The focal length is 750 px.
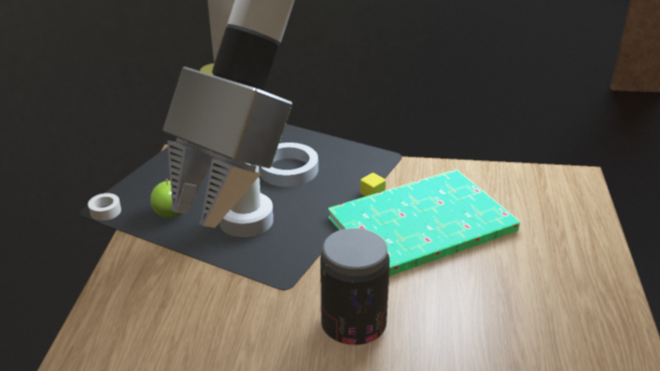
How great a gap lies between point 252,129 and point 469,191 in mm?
660

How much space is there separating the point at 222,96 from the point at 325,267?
34.1cm

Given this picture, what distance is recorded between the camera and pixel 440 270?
1077 mm

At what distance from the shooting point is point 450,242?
1100mm

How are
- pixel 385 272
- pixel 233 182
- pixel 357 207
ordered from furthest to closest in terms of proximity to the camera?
pixel 357 207 → pixel 385 272 → pixel 233 182

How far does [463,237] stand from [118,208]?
54.2 cm

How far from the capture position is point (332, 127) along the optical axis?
9.472 feet

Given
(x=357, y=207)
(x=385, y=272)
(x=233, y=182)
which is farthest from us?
(x=357, y=207)

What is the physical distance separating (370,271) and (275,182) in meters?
0.405

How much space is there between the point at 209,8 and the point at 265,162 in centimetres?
38.3

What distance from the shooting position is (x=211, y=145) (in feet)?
2.057

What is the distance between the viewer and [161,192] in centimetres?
114.9

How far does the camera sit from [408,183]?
4.145ft

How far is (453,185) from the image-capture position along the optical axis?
1.224 m

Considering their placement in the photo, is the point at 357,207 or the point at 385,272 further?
the point at 357,207

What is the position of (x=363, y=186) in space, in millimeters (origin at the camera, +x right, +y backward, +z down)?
(54, -1221, 2)

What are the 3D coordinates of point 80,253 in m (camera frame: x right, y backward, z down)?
(-0.759, -2.253, 0.206)

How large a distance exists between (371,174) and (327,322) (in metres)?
0.349

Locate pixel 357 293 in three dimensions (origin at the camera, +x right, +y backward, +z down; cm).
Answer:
(3.3, -89.9, 13.1)

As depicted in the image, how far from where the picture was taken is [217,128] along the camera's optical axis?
0.626 m

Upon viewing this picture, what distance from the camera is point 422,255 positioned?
107.6cm
